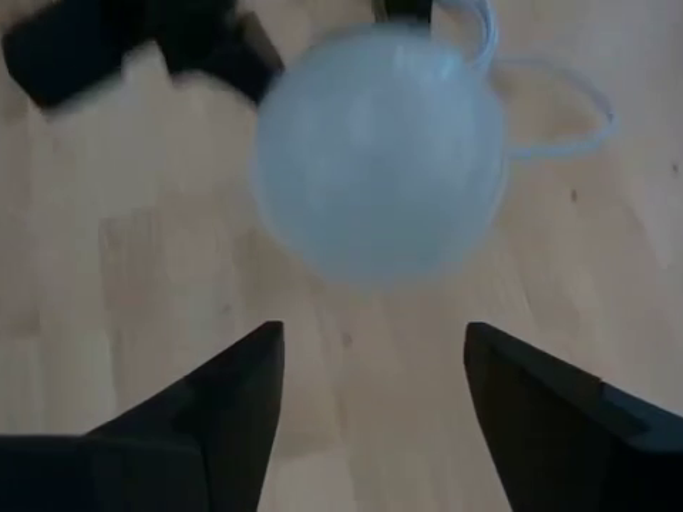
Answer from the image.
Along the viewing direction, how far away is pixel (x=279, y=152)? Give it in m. I'd say 0.103 metres.
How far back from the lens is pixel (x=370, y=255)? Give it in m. Estimated at 0.112 metres.
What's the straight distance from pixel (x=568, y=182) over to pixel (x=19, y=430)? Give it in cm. I get 37.9 centimetres.
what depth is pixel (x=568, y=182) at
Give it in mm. The camera is 309 millimetres from pixel (x=568, y=182).
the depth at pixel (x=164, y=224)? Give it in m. About 0.304 metres from the camera.
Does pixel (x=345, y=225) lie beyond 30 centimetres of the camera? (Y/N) N
